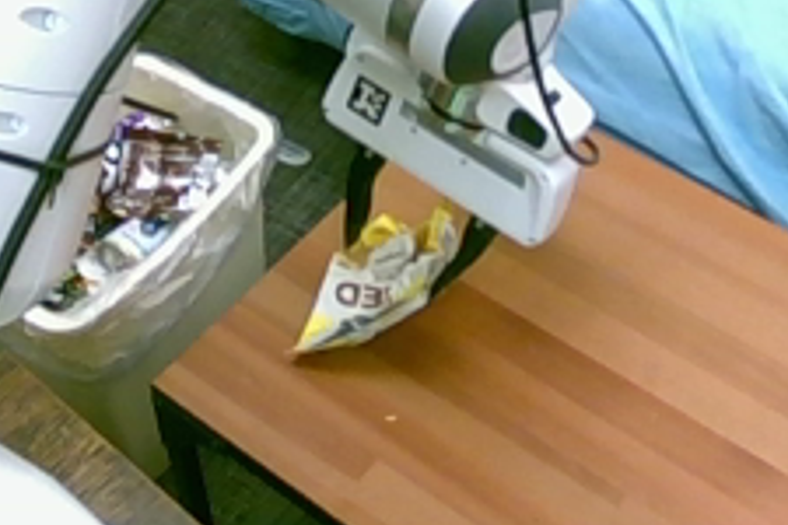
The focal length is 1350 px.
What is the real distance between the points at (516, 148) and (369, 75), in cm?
13.2
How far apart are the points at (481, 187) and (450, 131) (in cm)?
4.7
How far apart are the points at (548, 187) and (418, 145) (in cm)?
10.9
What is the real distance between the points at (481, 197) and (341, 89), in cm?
13.8
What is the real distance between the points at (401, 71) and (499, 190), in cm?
11.4
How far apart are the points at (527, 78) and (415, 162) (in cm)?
12.0
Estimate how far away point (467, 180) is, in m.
1.00
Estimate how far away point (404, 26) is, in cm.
85.2
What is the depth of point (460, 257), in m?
1.04
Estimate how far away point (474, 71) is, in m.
0.85
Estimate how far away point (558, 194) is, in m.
0.97
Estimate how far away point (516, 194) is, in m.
0.98
